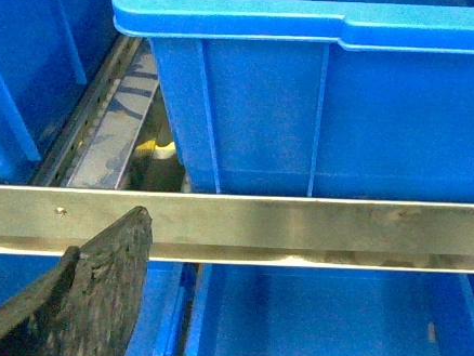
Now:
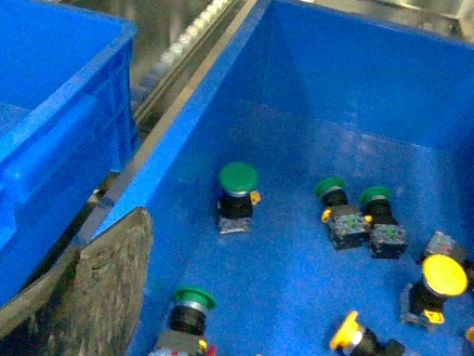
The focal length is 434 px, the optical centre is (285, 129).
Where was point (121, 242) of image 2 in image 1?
on the gripper
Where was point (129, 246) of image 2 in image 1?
on the gripper
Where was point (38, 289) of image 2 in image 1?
on the gripper
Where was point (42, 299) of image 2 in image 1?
on the gripper
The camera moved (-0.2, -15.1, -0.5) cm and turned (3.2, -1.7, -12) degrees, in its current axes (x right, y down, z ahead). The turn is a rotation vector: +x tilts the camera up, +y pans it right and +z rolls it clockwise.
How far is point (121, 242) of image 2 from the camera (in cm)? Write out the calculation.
Same point in image 1: it moves with the camera, so can't triangulate
Estimated depth ≈ 8.7 cm
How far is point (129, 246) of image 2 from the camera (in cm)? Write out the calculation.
Same point in image 1: it moves with the camera, so can't triangulate
Estimated depth ≈ 9.1 cm
